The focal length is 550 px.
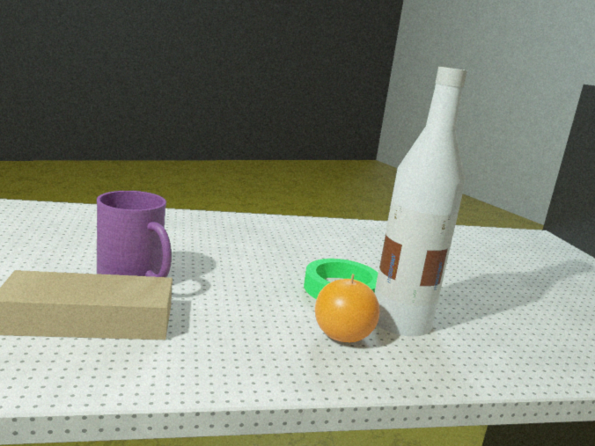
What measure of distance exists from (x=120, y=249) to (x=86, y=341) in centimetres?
11.7

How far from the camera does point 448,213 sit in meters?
0.59

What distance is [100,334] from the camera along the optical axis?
1.817 ft

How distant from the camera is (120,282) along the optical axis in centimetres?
59.3

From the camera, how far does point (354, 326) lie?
573mm

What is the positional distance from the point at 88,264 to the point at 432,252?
1.428ft

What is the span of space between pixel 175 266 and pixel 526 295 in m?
0.50

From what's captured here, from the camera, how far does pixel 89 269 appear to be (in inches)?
27.58

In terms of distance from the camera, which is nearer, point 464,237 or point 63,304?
point 63,304

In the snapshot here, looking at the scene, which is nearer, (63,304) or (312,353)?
(63,304)

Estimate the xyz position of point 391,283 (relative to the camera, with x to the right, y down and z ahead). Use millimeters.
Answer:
(108, 70, 626)

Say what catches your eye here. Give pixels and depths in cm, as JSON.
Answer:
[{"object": "mug", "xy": [132, 235], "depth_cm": 62.0}, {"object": "box", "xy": [81, 305], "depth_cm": 54.1}, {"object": "bottle", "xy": [422, 216], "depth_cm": 58.9}]

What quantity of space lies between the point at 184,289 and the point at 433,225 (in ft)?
1.02

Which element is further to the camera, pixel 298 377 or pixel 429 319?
pixel 429 319

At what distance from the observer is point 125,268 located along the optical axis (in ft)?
2.07

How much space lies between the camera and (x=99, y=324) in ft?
1.80

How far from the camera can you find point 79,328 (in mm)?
548

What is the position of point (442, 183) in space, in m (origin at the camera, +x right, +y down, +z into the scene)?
(0.153, -0.042, 0.576)
